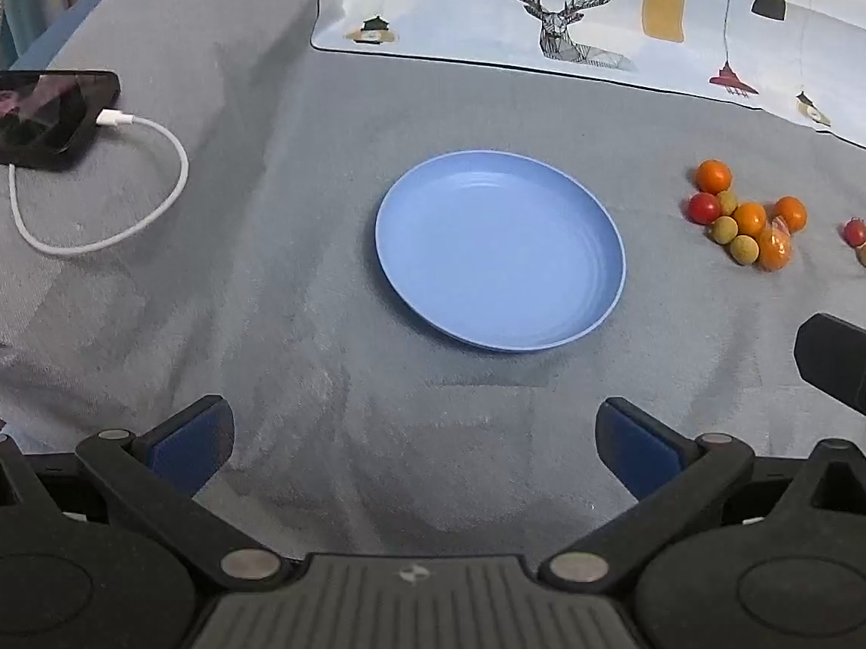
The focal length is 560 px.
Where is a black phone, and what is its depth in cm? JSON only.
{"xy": [13, 119], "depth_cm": 26.3}
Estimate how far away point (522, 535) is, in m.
0.318
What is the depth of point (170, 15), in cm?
36.9
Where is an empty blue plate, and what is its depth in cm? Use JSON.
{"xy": [501, 249], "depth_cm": 44.6}
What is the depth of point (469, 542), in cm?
31.6
